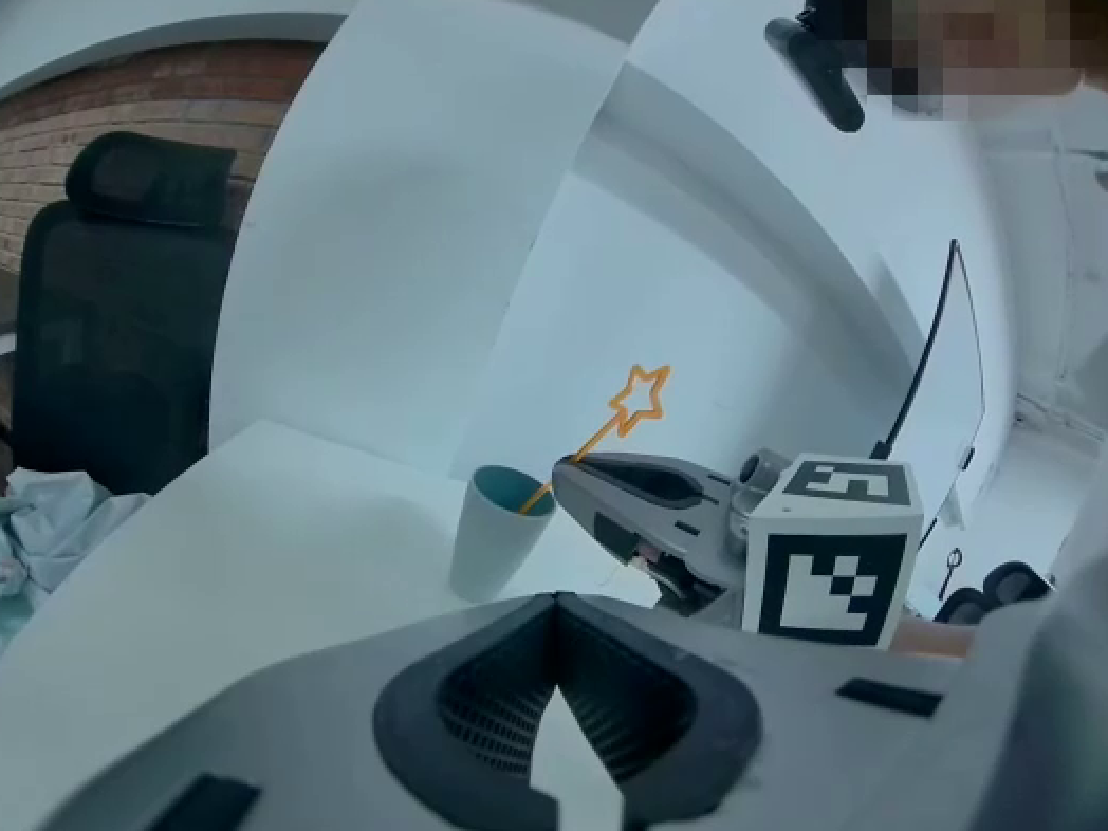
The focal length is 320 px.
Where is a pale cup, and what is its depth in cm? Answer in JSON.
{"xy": [495, 533], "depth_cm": 25.0}
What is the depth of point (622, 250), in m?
0.541
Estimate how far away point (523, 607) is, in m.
0.095
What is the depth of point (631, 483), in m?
0.200
